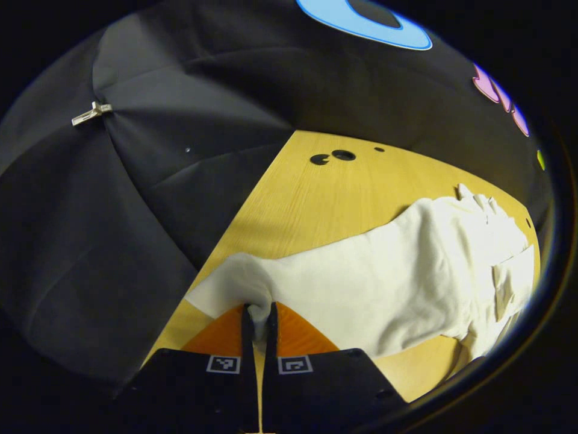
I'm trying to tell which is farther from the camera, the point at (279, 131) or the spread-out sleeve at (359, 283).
the point at (279, 131)
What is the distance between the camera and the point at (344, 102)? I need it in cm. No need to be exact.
It's about 38 cm away.
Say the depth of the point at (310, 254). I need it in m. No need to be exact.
0.21 m from the camera.
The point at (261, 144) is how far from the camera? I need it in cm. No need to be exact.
I'd say 53 cm.
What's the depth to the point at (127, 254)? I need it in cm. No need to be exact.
That's 35 cm.
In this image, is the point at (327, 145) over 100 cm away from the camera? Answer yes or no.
No
